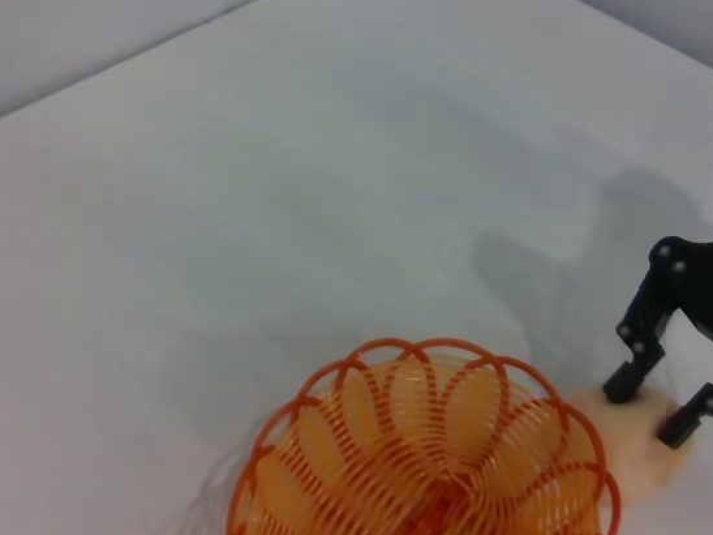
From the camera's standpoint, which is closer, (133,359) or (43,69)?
(133,359)

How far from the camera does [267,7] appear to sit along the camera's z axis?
0.607 m

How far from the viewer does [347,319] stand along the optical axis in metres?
0.408

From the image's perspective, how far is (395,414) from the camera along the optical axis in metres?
0.340

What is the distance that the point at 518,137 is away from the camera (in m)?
0.583

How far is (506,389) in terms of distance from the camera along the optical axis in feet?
1.146

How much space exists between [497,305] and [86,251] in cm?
22.3

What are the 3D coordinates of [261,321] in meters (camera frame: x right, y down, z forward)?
(-0.047, 0.027, 0.389)

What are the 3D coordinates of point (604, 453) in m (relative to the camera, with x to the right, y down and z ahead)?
(0.101, 0.076, 0.332)

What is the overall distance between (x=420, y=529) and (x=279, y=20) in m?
0.410

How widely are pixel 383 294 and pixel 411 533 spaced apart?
14.1 centimetres

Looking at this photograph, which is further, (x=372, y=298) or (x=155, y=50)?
(x=155, y=50)

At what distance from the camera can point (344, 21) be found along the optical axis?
62.8 cm

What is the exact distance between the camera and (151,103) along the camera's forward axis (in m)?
0.482

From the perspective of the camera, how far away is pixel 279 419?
29.3cm

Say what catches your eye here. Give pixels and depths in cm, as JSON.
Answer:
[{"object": "pastry", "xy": [640, 452], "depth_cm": 36.3}]

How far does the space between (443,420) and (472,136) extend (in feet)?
0.896

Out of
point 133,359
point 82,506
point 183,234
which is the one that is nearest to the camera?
point 82,506
